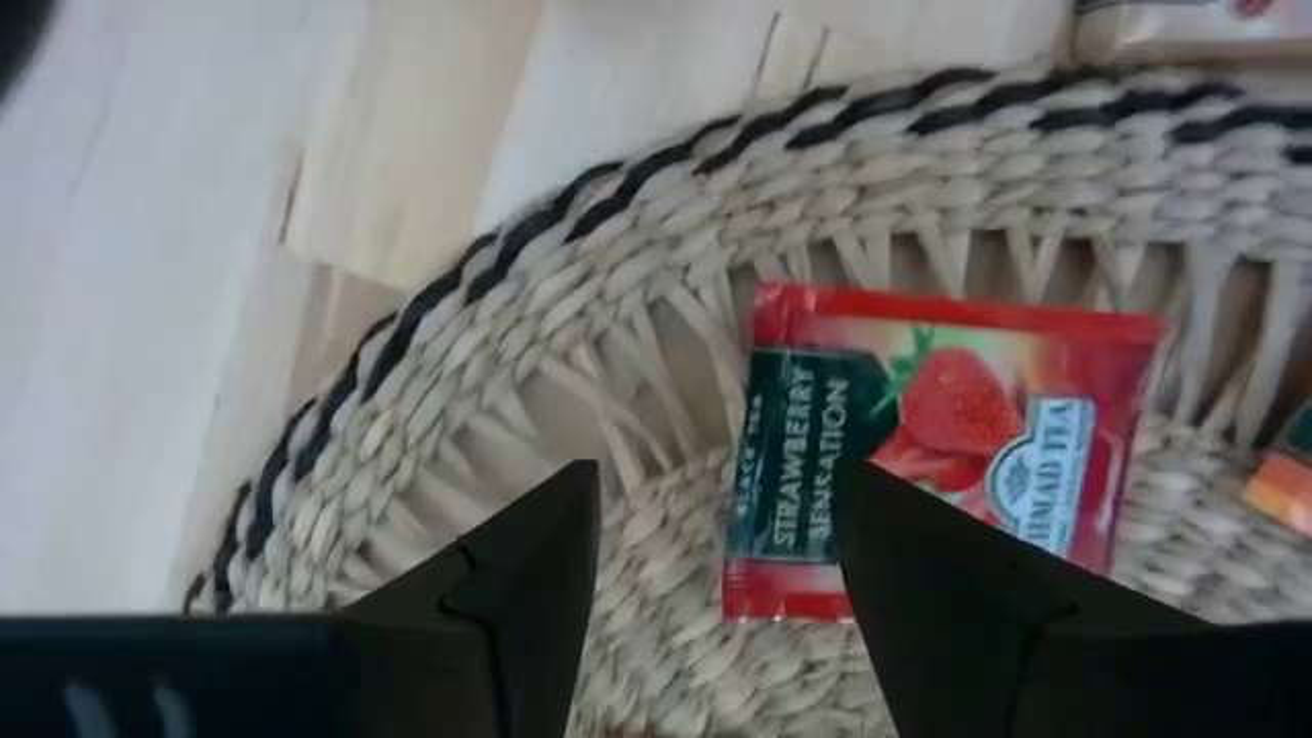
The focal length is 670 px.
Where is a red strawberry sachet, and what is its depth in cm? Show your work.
Location: (976, 392)
Edges: (741, 448), (1125, 483)
Apparent size = √((1125 − 741)² + (483 − 448)²) = 386 px
Real size ≈ 7.3 cm
Depth = focal length × real size / apparent size = 670 × 7.3 / 386 = 12.7 cm
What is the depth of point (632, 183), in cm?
13.0
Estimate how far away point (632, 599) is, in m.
0.14
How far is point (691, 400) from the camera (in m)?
0.13
